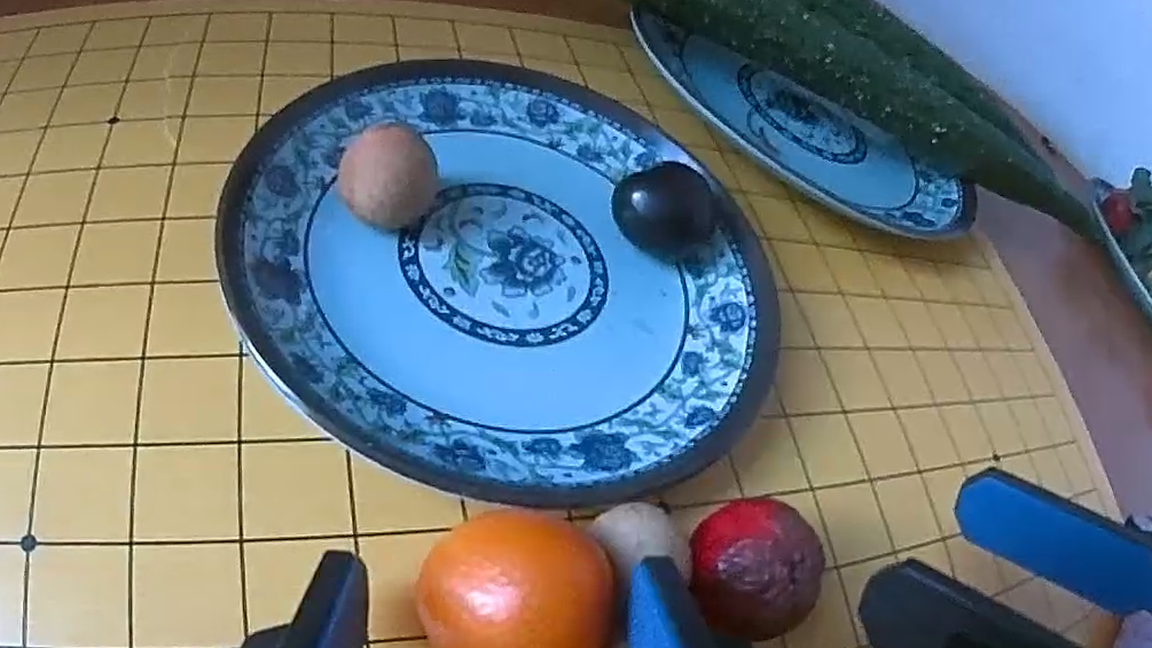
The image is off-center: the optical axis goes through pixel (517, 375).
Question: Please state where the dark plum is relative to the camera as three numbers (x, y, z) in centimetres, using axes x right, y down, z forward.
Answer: 4.5, -5.0, 18.0

